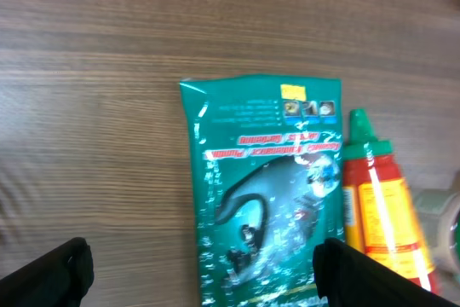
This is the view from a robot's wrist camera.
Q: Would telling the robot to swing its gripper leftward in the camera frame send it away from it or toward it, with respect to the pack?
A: away from it
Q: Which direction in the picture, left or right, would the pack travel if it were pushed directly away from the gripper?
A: right
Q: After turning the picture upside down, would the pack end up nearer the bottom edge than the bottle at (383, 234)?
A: yes
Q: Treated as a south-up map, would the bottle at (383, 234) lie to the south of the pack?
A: no
